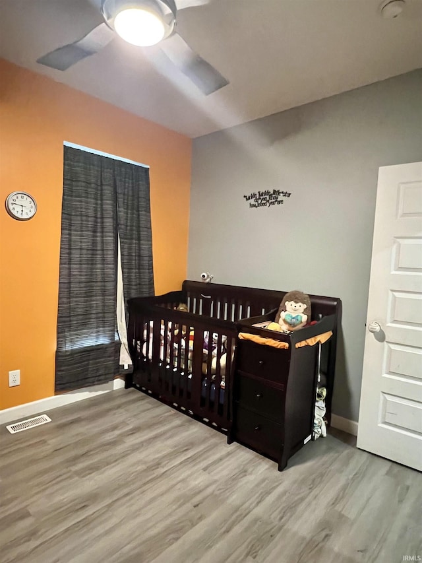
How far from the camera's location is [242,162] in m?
3.16

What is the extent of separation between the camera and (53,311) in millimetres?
2676

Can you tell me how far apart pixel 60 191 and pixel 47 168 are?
0.18 metres

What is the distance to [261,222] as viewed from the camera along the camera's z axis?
3025 millimetres

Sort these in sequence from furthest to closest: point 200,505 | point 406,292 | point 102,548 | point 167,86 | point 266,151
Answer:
point 266,151
point 167,86
point 406,292
point 200,505
point 102,548

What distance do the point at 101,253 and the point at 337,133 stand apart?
2125 millimetres

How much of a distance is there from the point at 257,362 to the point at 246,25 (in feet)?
6.34

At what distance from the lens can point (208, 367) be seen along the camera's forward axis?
98.6 inches

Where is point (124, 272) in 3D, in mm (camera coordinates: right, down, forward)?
(-792, -85, 3088)

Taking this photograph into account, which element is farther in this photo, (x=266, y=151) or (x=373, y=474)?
(x=266, y=151)

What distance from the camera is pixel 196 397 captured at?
8.48ft

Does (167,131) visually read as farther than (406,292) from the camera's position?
Yes

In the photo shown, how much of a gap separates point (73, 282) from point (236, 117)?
202 centimetres

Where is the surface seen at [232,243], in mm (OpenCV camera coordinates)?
(208, -366, 3262)

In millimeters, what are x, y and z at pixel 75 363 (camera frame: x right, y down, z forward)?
(-1126, 679, 2785)

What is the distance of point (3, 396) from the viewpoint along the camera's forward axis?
245cm

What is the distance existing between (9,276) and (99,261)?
2.28 ft

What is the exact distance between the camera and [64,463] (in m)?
2.03

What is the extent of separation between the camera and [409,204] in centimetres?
206

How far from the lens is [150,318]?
2949 mm

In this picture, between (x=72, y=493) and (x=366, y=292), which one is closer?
(x=72, y=493)

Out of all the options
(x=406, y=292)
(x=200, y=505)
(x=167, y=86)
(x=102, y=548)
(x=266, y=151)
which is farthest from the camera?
(x=266, y=151)

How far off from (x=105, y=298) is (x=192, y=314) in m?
0.86
